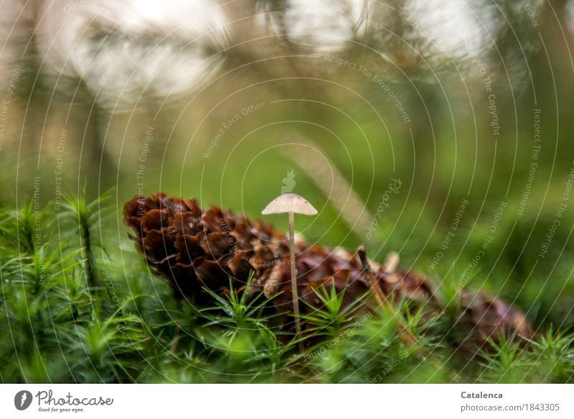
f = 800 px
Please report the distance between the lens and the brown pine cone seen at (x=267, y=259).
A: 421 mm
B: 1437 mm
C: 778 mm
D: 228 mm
D
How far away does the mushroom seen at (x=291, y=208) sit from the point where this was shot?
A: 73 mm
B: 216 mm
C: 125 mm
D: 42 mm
B
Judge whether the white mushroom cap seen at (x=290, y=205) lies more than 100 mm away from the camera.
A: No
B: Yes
B
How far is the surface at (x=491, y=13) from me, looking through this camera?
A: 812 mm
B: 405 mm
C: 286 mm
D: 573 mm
C
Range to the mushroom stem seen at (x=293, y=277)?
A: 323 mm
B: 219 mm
B
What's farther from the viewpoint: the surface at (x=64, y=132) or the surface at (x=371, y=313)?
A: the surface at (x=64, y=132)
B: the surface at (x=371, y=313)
A
